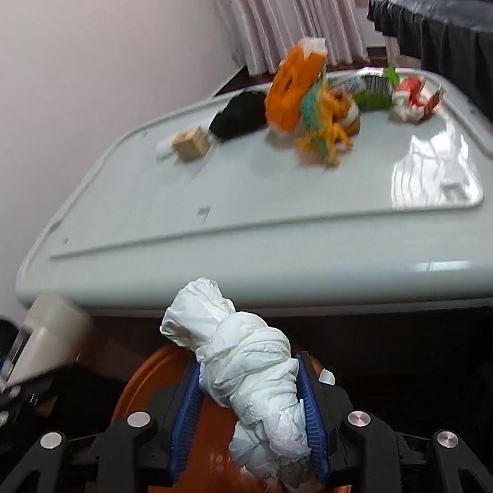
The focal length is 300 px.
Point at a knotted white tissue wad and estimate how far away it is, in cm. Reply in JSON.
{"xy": [248, 369], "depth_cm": 9.9}
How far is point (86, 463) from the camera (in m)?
0.062
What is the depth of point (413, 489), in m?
0.060
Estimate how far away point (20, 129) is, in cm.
51.9
